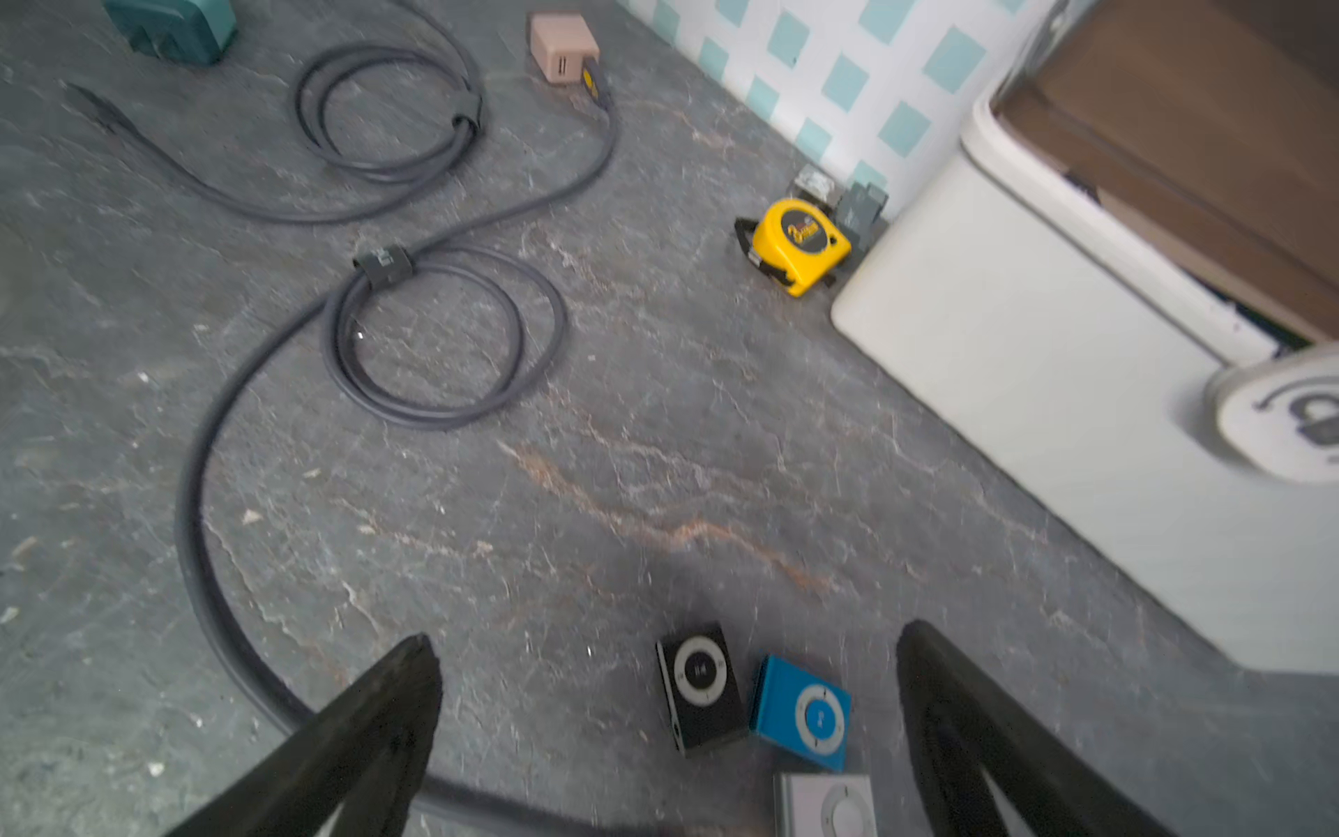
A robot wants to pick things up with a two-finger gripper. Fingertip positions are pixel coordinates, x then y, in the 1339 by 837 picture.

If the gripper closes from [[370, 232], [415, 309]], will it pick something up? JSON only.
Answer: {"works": true}

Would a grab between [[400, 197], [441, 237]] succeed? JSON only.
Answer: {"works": false, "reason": "misses"}

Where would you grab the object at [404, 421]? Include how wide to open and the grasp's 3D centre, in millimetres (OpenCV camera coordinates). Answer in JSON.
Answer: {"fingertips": [[521, 345], [561, 392]], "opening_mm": 32, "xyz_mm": [-61, -18, 244]}

